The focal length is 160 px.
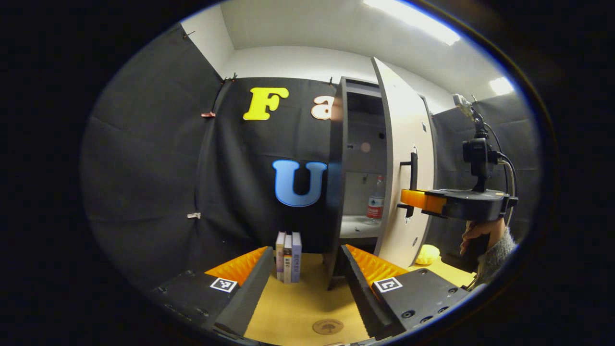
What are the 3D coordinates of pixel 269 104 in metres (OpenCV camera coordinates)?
(-0.259, -0.557, 0.952)

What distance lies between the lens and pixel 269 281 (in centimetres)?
51.9

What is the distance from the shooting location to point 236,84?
912mm

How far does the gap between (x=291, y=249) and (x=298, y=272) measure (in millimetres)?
154

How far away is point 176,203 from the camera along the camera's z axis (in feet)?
1.865

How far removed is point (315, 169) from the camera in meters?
0.919

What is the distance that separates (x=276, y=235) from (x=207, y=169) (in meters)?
0.640

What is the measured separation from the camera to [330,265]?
0.455 metres

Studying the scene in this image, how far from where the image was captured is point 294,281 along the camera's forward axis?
531 mm

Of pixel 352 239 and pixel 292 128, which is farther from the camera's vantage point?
pixel 292 128

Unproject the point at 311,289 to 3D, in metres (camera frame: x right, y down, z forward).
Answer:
(0.023, 0.563, 0.486)

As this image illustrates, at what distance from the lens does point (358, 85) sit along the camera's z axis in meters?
0.495

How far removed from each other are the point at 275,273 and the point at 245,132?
94.5 cm

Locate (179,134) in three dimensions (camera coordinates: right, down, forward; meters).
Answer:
(-0.662, -0.239, 0.571)

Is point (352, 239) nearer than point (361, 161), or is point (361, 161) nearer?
point (352, 239)

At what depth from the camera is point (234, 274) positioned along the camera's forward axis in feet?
0.274

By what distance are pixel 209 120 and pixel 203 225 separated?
786mm

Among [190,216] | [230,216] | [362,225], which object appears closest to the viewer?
[362,225]

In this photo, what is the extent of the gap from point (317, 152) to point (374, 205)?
20.68 inches

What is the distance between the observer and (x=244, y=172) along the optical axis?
2.901 feet

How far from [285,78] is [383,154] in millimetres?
995

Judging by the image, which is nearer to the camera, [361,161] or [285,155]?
[361,161]

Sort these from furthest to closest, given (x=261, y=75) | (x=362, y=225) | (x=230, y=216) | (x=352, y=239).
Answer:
(x=261, y=75) → (x=230, y=216) → (x=362, y=225) → (x=352, y=239)
